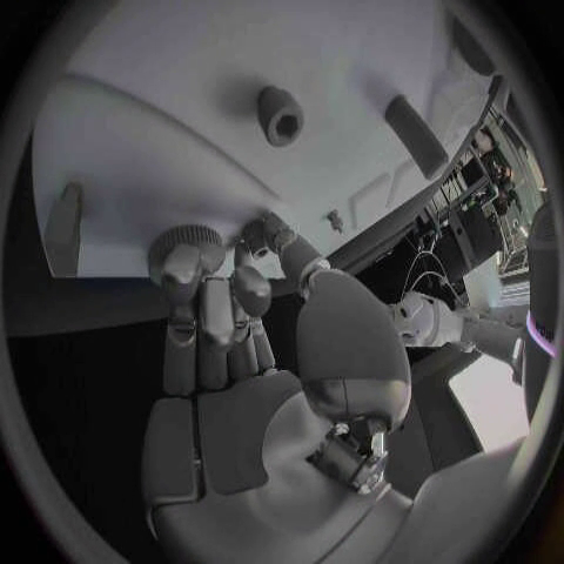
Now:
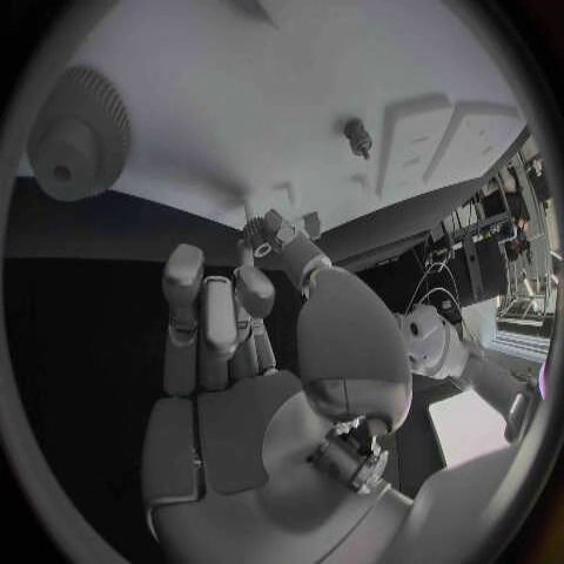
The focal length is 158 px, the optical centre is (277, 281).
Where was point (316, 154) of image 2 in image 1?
[315, 227]
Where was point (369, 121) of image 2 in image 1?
[344, 203]
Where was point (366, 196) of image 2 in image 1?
[349, 230]
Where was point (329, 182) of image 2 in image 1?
[323, 235]
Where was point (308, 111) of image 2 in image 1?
[311, 214]
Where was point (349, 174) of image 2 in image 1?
[335, 226]
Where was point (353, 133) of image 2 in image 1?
[335, 216]
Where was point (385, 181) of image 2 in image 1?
[361, 220]
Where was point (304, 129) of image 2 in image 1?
[309, 221]
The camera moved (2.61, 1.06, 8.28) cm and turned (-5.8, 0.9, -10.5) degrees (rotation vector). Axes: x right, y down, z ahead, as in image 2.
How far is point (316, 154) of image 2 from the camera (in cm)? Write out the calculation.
Match in image 1: (315, 227)
Lens distortion: too large to triangulate
Depth ≈ 9.7 cm
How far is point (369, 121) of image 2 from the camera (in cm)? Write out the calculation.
Match in image 1: (344, 203)
Lens distortion: too large to triangulate
Depth ≈ 7.1 cm
